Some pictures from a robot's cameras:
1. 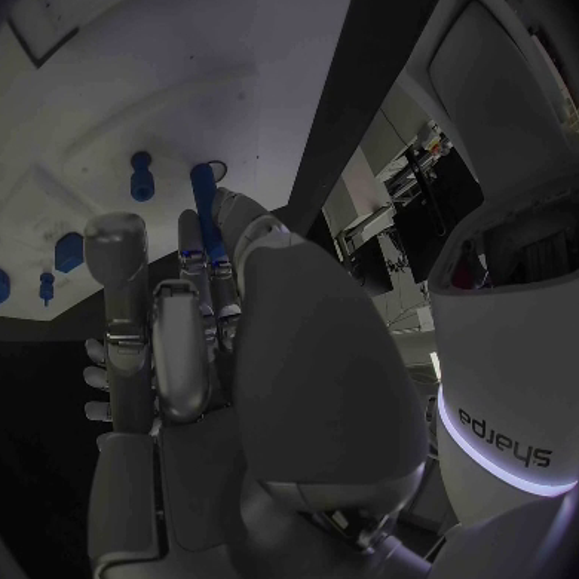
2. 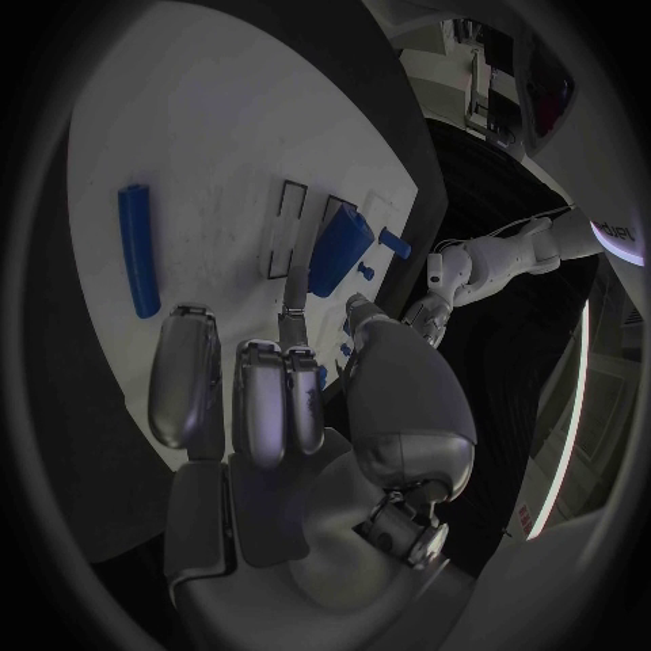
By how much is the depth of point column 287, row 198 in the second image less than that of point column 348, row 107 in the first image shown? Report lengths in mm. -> 23 mm
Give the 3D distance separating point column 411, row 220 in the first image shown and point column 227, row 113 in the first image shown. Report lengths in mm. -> 1167 mm
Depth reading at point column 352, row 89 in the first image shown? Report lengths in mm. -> 118 mm
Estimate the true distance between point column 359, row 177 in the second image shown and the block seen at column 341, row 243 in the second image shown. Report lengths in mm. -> 74 mm
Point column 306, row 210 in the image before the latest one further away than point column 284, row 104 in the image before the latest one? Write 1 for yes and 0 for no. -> 1
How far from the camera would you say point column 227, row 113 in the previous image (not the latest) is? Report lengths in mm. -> 89 mm
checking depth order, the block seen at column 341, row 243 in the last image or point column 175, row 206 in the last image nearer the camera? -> point column 175, row 206 in the last image
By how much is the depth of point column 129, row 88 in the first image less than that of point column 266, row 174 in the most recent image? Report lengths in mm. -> 44 mm
